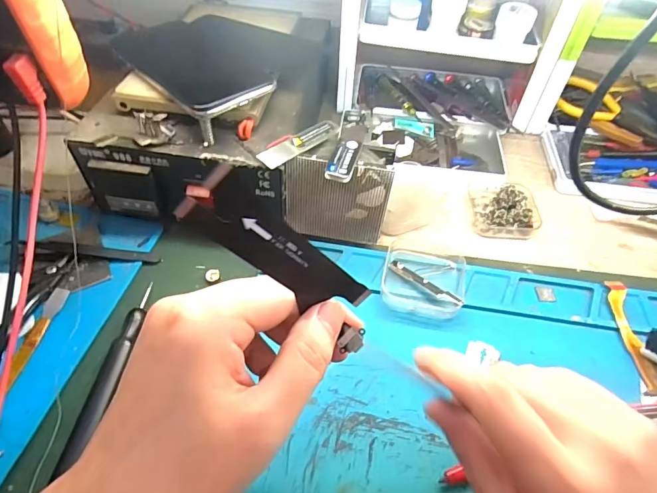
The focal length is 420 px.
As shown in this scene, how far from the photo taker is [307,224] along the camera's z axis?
34.8cm

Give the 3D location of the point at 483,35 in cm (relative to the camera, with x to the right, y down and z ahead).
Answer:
(15.9, -21.7, 42.6)

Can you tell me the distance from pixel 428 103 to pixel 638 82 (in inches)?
9.27

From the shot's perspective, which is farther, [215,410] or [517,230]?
[517,230]

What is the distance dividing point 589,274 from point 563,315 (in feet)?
0.167

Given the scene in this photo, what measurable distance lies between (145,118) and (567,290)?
34.9 centimetres

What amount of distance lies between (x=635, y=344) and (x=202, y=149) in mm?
349

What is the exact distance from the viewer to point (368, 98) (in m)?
0.477

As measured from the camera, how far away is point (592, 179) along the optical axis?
0.431m

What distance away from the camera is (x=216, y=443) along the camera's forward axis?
148 mm

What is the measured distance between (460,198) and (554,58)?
6.82 inches

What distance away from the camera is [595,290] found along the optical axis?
1.098 ft

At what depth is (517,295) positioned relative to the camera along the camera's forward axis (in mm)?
334

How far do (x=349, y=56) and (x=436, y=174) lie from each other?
0.157m

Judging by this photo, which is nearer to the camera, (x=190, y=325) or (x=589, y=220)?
(x=190, y=325)

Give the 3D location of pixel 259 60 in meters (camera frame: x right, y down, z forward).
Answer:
(-0.068, -0.183, 0.411)

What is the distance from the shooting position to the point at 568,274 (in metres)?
0.349

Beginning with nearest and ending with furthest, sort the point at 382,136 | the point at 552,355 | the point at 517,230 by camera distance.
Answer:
the point at 552,355 < the point at 517,230 < the point at 382,136

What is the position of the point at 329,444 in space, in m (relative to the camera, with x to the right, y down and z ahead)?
(0.001, 0.124, 0.260)

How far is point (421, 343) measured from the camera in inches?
12.13

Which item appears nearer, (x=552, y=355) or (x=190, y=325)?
(x=190, y=325)

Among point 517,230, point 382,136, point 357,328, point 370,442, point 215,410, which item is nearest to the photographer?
point 215,410

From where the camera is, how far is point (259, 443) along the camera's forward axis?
0.504ft
